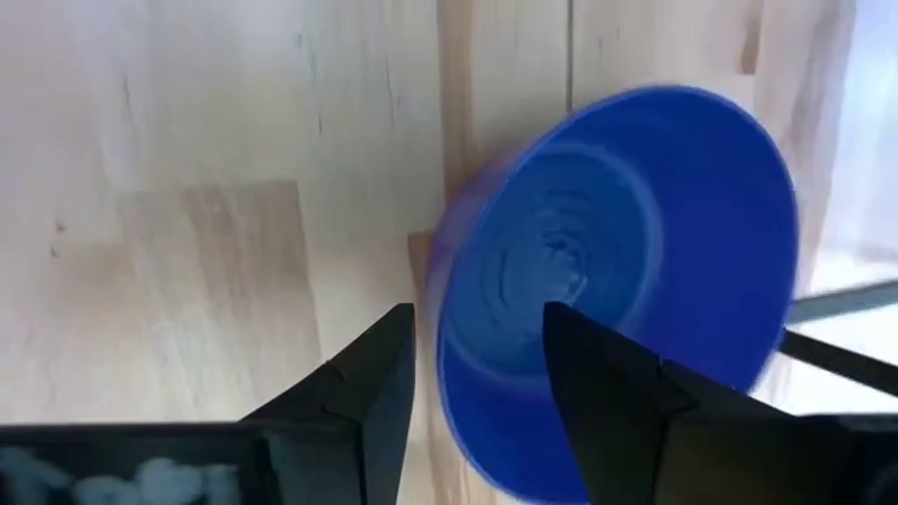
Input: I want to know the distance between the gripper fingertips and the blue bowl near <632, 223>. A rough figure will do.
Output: roughly 9 cm
